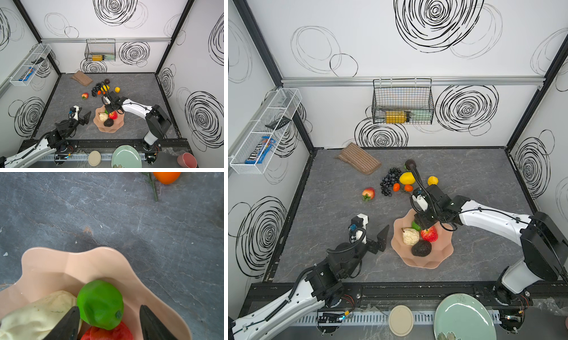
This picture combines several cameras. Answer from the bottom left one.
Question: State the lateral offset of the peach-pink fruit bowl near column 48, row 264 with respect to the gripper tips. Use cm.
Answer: From here, 7.9 centimetres to the left.

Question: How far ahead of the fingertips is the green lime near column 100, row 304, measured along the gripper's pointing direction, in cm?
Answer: Approximately 0.6 centimetres.

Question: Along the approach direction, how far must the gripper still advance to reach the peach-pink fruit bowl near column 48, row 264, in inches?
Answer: Around 1.9 inches to go.

